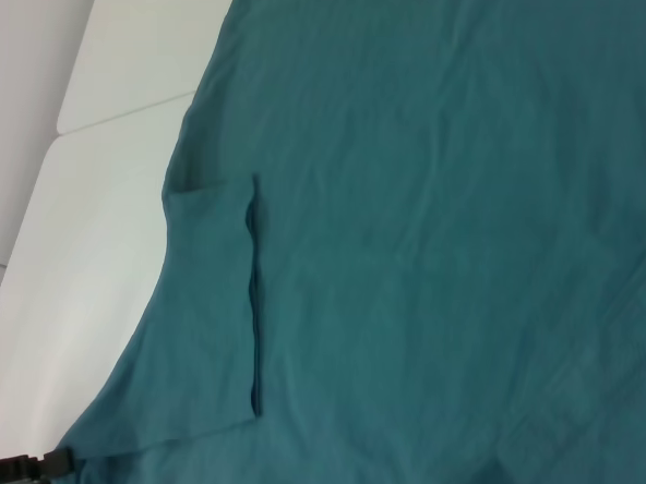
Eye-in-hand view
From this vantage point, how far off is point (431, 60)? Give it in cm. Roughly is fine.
41 centimeters.

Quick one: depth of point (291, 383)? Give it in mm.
402 millimeters.

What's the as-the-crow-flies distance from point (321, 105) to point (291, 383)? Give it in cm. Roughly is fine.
20 centimeters.

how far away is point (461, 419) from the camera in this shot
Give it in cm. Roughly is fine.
32 centimeters.

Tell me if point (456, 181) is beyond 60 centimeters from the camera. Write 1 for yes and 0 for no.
0

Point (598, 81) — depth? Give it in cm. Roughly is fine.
33 centimeters.

